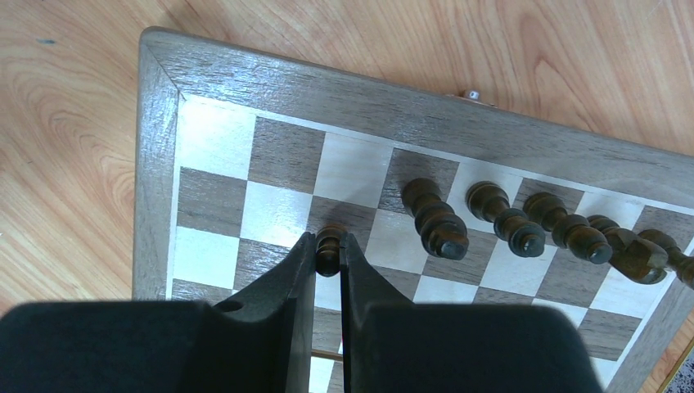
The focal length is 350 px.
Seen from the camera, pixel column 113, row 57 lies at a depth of 16.7 centimeters.
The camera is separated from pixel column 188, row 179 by 16.1 centimeters.
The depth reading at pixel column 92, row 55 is 16.7 centimeters.
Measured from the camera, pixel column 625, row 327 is 18.7 centimeters away.
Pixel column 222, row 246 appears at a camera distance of 17.2 centimeters.
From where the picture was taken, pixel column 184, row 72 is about 14.6 centimeters away.
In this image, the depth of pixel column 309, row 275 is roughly 10.9 centimeters.
